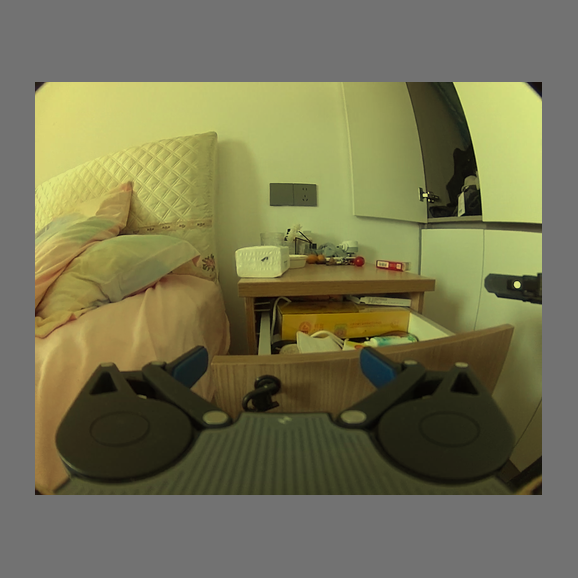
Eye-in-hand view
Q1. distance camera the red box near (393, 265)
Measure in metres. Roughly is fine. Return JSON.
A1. {"value_m": 0.55}

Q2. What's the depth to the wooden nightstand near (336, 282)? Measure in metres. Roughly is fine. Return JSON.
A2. {"value_m": 0.40}

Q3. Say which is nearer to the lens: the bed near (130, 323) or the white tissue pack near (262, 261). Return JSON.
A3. {"value": "bed"}

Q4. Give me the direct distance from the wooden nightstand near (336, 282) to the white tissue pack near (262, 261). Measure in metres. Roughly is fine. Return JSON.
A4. {"value_m": 0.14}

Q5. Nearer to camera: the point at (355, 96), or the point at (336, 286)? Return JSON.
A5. {"value": "point at (336, 286)"}

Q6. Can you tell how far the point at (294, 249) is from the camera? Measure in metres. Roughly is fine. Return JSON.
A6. {"value_m": 0.78}

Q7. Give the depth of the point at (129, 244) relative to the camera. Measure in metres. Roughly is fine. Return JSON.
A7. {"value_m": 0.37}

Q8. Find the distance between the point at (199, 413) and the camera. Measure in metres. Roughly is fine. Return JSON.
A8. {"value_m": 0.06}

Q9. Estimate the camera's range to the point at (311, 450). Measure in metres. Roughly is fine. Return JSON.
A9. {"value_m": 0.05}

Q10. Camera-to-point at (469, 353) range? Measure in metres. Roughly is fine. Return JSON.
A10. {"value_m": 0.20}

